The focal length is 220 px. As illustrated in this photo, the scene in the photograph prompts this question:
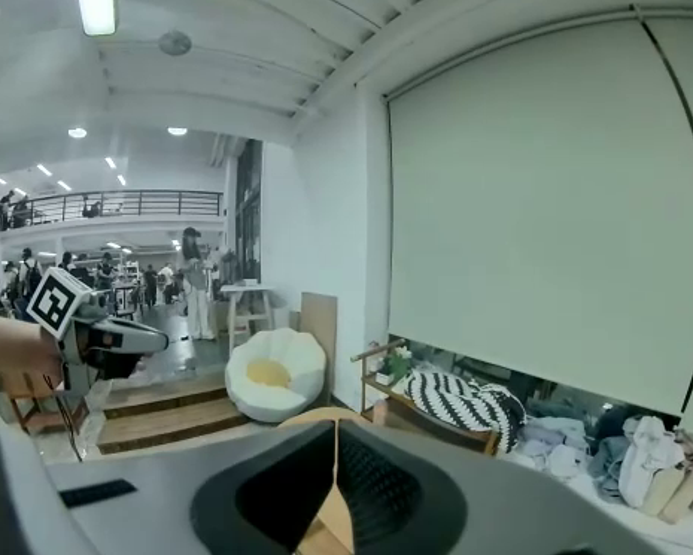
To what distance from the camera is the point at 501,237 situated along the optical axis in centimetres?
103.6

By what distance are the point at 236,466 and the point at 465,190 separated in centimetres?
145.4

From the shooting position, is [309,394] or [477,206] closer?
[477,206]

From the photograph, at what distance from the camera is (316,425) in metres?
0.092

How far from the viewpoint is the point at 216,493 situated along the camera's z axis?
38mm

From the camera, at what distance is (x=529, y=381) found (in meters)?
1.067

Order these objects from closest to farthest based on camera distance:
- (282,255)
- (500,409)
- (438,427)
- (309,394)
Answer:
(500,409), (438,427), (309,394), (282,255)

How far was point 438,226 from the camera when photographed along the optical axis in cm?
133.7

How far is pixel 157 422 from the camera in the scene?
1.196 meters

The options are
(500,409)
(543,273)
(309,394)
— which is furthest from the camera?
(309,394)

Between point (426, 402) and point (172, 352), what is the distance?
290.2 cm

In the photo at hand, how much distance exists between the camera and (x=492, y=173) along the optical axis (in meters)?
1.057

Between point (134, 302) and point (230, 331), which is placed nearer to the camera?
point (230, 331)

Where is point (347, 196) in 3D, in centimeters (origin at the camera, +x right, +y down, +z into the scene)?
(1.3, -62.0, 170.2)

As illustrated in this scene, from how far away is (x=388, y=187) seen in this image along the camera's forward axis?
1.639 metres

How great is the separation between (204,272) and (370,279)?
2996mm

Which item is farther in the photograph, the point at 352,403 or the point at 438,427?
the point at 352,403

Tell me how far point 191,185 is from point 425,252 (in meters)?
5.414

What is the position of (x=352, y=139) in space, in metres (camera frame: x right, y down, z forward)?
(0.049, -1.069, 1.649)

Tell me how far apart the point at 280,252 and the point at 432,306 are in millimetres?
2075

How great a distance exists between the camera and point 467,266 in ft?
3.900

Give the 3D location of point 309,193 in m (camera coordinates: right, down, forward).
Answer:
(-0.362, -0.838, 2.191)

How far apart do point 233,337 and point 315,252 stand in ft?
4.255
